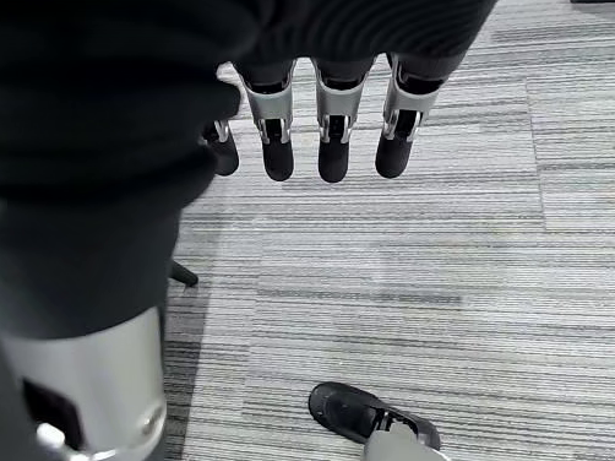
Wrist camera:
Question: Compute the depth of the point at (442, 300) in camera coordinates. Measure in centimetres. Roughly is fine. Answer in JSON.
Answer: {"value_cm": 59}

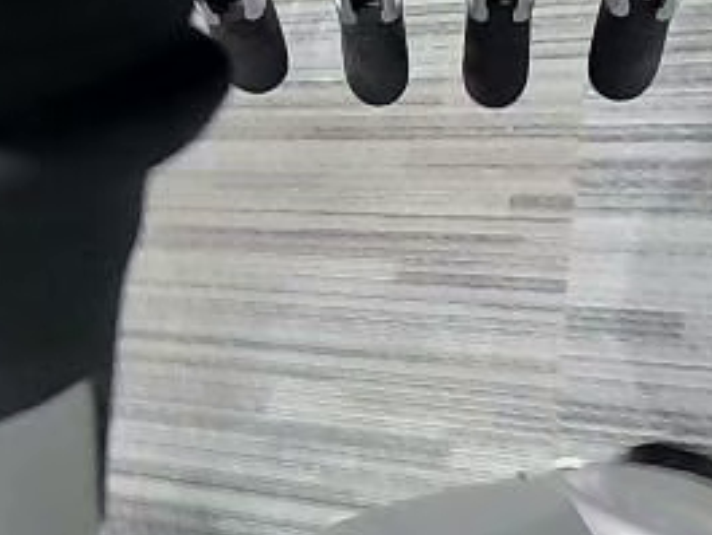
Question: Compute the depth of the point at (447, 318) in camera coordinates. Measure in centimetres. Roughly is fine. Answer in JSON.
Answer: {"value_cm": 68}

